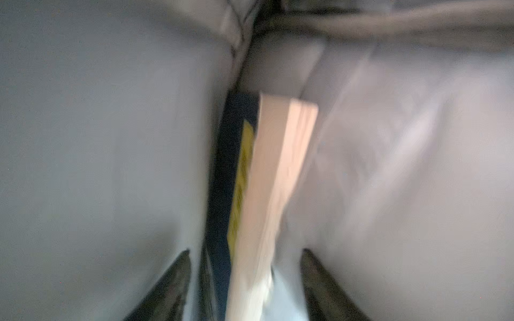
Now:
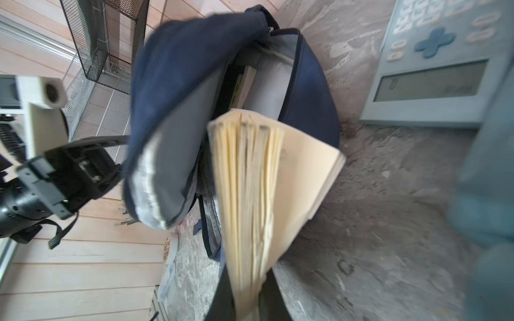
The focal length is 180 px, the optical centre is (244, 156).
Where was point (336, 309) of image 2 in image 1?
out of view
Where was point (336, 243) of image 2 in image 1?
out of view
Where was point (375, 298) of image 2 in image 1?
out of view
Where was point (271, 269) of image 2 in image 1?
moved
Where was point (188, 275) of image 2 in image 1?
out of view
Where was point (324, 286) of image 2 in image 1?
out of view
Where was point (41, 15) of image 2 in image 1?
out of view
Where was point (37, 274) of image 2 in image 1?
out of view
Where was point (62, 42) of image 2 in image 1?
out of view
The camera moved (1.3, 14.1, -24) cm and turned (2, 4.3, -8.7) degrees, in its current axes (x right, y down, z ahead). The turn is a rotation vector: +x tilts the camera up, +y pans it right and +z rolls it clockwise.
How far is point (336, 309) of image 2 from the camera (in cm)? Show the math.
In image 1: out of view, so can't triangulate
Depth: about 15.9 cm
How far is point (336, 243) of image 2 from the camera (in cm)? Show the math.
In image 1: out of view, so can't triangulate
Depth: about 17.3 cm
